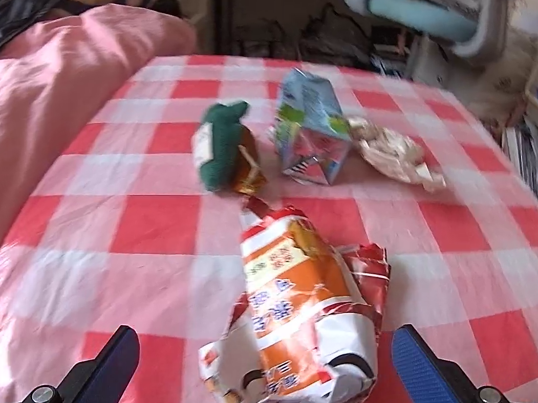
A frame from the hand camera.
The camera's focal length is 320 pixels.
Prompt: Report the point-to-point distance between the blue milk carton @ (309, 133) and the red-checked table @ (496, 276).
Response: 6.9 inches

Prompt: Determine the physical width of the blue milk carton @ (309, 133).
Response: 2.3 inches

